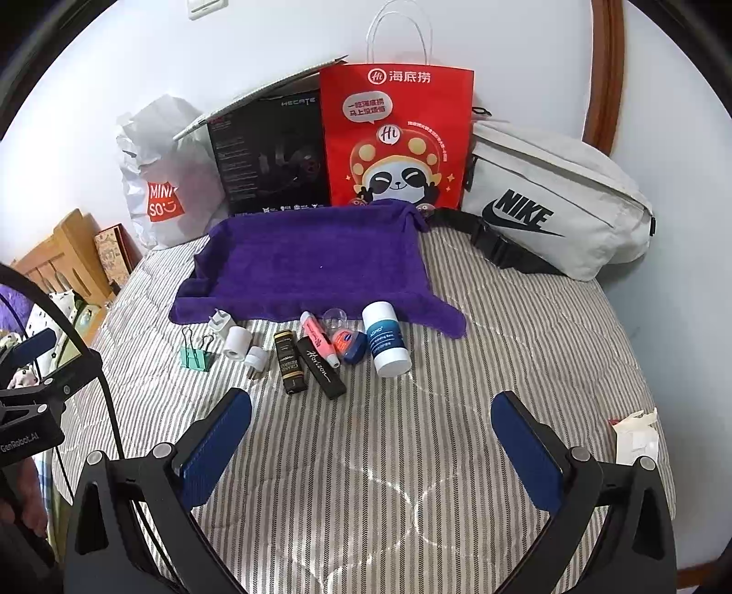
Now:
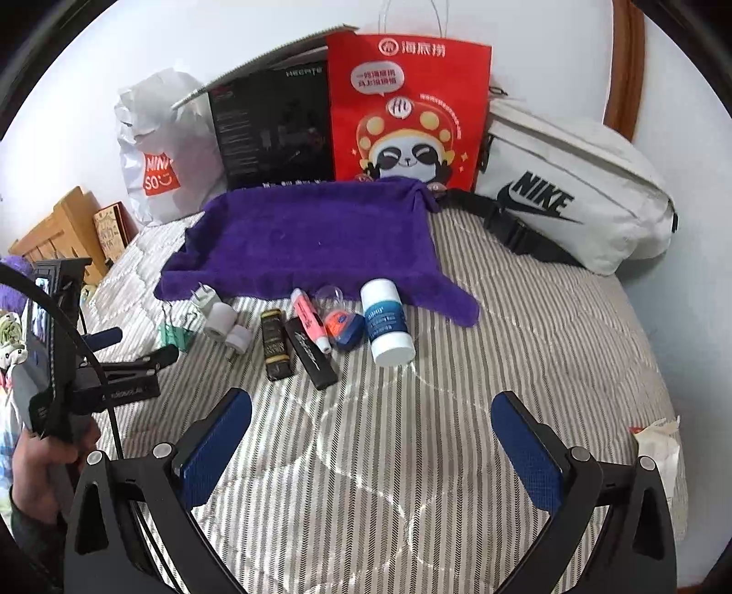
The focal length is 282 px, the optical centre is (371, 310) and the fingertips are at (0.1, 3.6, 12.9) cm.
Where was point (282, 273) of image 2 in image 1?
[288, 296]
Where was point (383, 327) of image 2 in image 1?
[383, 343]
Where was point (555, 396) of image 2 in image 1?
[536, 396]
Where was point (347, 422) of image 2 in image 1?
[357, 426]
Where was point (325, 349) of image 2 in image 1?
[335, 364]
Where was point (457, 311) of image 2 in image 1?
[447, 325]
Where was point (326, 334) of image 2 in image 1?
[334, 351]
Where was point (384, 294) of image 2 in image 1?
[382, 315]
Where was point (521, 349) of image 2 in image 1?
[505, 355]
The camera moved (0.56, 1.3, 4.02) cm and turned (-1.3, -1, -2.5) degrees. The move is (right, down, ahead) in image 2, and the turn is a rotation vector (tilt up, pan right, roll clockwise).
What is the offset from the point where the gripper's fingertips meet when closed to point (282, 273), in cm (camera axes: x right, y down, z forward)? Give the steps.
Match in image 1: (288, 296)
Lens distortion: too large to triangulate
Estimated depth ≈ 27.1 cm
Right of the camera ≈ -9.0 cm
Down from the camera ≈ -3.7 cm
Offset = (right, down, depth) − fingertips = (-9.0, -3.7, 27.1) − (0.1, 3.6, 12.9) = (-9.1, -7.3, 14.2) cm
Would the fingertips close on that exact spot? no
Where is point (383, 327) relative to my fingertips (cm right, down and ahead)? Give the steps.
Match in image 1: (383, 343)
Lens distortion: too large to triangulate
Estimated depth ≈ 23.1 cm
Right of the camera = (x − centre x) × depth / focal length = (383 − 371) × 23.1 / 282 = 1.0 cm
Down from the camera = (y − centre y) × depth / focal length = (327 − 310) × 23.1 / 282 = 1.4 cm
Offset = (right, down, depth) − fingertips = (1.0, 1.4, 23.1) − (0.1, 3.6, 12.9) = (0.9, -2.2, 10.2) cm
Would the fingertips close on that exact spot? no
